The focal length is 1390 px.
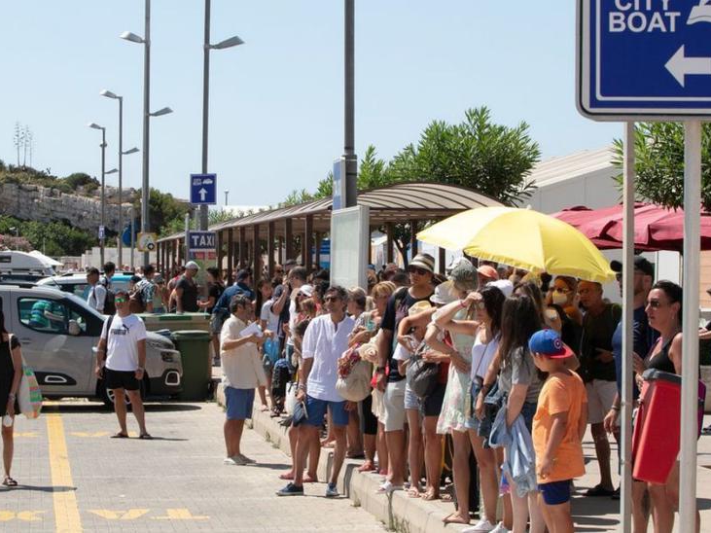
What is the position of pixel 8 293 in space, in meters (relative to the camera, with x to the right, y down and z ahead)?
(-4.65, 0.36, 18.42)

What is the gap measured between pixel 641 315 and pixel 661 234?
181 inches

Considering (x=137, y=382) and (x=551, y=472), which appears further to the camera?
(x=137, y=382)

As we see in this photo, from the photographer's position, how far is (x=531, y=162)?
3736 cm

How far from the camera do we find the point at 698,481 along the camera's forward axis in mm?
10568

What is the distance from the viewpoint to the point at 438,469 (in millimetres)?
9731

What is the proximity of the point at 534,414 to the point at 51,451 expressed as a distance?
26.6 feet

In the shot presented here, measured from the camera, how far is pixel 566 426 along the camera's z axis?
6.99 meters

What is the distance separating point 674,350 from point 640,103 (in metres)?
3.64

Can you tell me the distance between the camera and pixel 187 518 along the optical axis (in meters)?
10.4

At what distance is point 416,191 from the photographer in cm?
1889

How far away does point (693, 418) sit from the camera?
4040 millimetres

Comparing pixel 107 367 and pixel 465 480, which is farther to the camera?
pixel 107 367

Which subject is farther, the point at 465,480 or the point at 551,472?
the point at 465,480

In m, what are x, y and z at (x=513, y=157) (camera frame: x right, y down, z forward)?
(4.19, -2.91, 36.97)

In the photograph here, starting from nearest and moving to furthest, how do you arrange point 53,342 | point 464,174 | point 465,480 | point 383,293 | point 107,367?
point 465,480 < point 383,293 < point 107,367 < point 53,342 < point 464,174

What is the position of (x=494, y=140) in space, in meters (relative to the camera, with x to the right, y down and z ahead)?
(3.71, -3.36, 37.12)

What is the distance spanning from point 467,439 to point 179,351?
1127cm

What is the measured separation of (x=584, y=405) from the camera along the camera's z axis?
711cm

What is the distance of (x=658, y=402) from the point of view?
23.6ft

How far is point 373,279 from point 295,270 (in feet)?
3.42

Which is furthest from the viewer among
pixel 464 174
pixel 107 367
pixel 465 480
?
pixel 464 174

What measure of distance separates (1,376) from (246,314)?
2559 millimetres
